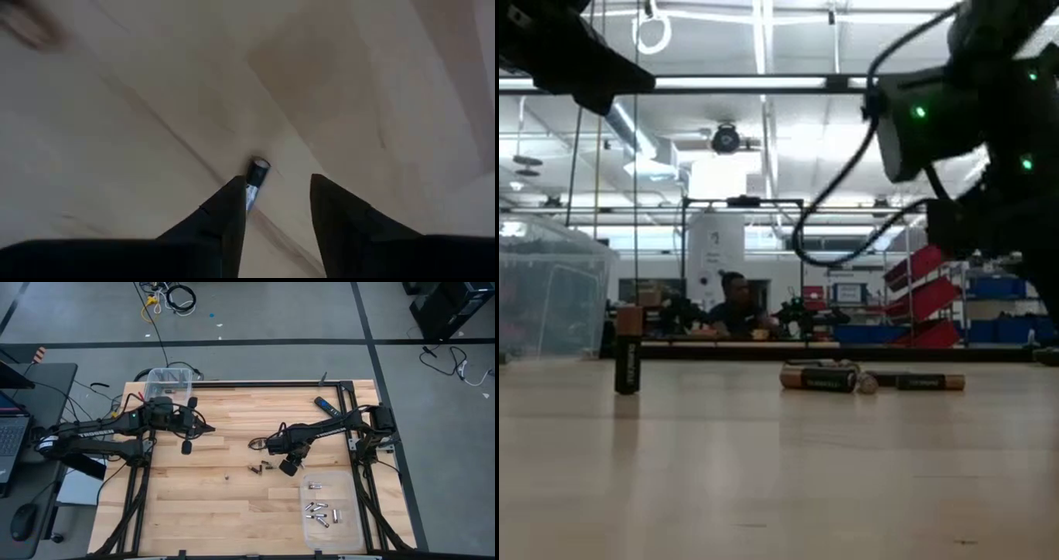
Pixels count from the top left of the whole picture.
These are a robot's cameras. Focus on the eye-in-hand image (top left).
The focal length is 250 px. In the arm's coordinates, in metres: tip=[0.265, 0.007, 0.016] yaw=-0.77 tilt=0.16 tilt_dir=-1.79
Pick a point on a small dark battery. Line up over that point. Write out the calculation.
Small dark battery: pixel (254, 173)
Spot straight below the gripper: (265, 153)
Error right in the image ≈ -0.005 m
Error up in the image ≈ -0.011 m
Image right, in the arm's axes = (cos(yaw), sin(yaw)) = (cos(-0.77), sin(-0.77)) = (0.718, -0.696)
Image up, in the arm's axes = (-sin(yaw), cos(yaw)) = (0.696, 0.718)
Move = error right · image right + error up · image up = -0.005 · (0.718, -0.696) + (-0.011) · (0.696, 0.718) = (-0.011, -0.004) m
Target = tip + move = (0.265, 0.007) + (-0.011, -0.004) = (0.254, 0.003) m
Length of the move = √((-0.011)² + (-0.004)²) = 0.012 m
Lined up before moving (within 0.02 m)? 0.012 < 0.02, so yes
